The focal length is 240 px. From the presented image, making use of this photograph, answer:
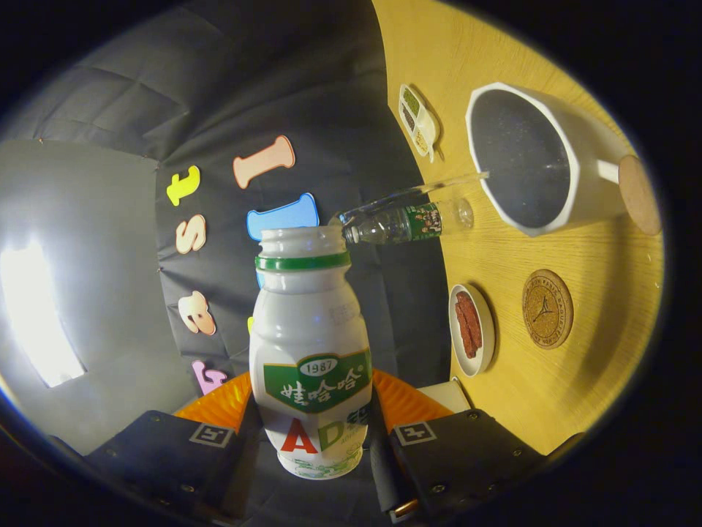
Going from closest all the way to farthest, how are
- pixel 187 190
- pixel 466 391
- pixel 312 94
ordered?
pixel 466 391, pixel 312 94, pixel 187 190

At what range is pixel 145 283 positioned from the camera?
2.946 ft

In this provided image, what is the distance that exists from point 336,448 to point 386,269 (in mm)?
656

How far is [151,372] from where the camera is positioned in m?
0.859

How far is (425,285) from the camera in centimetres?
70.5

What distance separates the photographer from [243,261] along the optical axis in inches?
32.70

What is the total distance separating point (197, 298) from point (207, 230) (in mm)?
348

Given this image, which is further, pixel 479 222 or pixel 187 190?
pixel 187 190

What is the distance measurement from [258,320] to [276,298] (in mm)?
14

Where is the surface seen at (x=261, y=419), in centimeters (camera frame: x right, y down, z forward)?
(-4.0, 8.7, 8.7)

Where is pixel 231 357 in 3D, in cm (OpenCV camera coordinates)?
(-50.5, 46.7, 86.6)

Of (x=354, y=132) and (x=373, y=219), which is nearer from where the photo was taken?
(x=373, y=219)

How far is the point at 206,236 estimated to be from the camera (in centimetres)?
85.6

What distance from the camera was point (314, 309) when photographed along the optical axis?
0.084 meters

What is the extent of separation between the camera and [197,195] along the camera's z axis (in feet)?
2.776

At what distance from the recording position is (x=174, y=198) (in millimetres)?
863

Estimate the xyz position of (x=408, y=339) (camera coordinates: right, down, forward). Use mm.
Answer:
(190, 273, 719)

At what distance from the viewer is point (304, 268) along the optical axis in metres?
0.083

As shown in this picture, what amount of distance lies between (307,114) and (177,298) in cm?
109.7

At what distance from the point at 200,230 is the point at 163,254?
1.007 ft

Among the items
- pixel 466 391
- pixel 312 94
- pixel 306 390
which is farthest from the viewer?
pixel 312 94

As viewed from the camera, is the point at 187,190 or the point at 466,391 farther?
the point at 187,190

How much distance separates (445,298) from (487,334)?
41.9 centimetres
